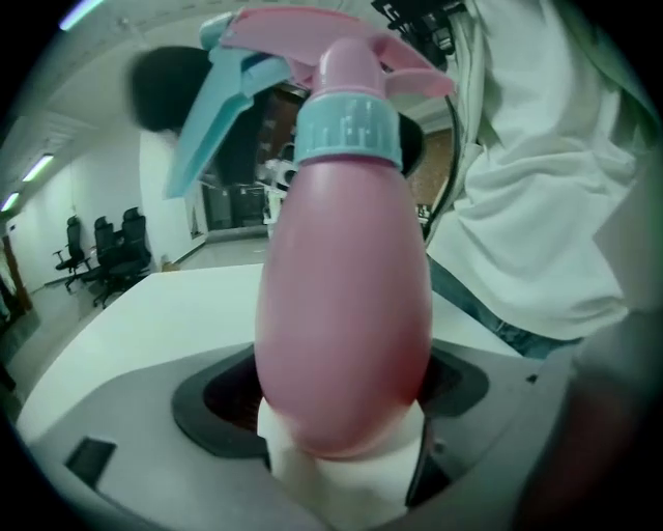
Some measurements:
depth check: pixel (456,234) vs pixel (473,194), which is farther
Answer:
pixel (456,234)
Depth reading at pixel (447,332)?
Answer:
about 198 millimeters
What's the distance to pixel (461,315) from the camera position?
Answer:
about 226 millimeters
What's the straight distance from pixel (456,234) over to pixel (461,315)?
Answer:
about 144 millimeters
